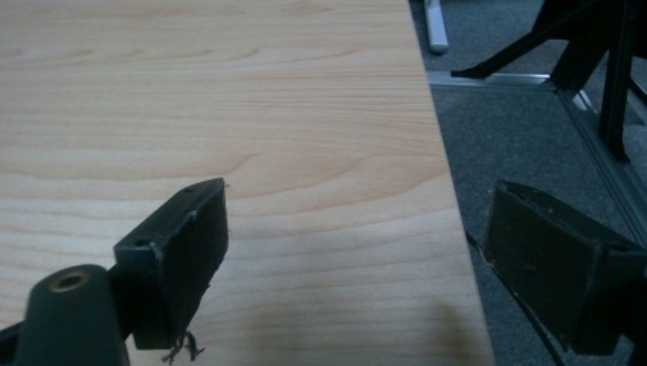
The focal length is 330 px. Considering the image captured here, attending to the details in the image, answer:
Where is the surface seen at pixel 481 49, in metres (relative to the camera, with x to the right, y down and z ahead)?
(0.662, -0.557, 1.378)

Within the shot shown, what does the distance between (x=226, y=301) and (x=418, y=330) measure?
6.7 cm

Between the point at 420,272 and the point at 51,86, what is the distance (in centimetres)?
24.1

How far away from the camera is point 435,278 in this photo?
0.396ft

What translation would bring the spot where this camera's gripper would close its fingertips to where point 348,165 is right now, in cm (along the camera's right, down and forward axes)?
(0.3, -1.5, 4.5)

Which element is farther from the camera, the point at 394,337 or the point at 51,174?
the point at 51,174

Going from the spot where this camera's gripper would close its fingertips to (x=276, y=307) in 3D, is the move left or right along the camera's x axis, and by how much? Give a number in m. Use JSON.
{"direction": "left", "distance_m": 0.025}

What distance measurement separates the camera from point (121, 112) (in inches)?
7.38

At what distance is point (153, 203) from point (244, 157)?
4.5cm

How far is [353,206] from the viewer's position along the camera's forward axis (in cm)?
14.2

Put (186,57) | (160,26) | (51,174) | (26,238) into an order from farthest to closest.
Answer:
1. (160,26)
2. (186,57)
3. (51,174)
4. (26,238)

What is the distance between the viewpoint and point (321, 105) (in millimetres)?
186

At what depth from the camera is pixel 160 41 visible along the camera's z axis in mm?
239

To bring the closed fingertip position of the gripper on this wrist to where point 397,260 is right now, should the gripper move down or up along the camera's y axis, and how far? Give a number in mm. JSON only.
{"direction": "down", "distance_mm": 23}

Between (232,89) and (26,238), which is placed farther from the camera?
(232,89)

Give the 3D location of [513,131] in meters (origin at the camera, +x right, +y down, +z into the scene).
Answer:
(0.678, -0.181, 1.174)

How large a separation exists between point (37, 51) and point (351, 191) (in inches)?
9.95

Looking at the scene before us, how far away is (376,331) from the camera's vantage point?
11.0 cm

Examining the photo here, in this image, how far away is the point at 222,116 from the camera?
0.597 ft

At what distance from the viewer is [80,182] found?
15.4 cm

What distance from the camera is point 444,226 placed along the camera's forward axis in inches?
5.31

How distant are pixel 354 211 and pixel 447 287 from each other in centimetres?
4.6

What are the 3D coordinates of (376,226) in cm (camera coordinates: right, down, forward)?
(2.2, 1.8, 13.5)

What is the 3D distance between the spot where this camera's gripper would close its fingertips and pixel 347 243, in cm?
2.5

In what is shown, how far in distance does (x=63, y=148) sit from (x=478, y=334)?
0.205m

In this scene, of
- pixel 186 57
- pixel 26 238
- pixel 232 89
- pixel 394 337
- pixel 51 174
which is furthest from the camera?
pixel 186 57
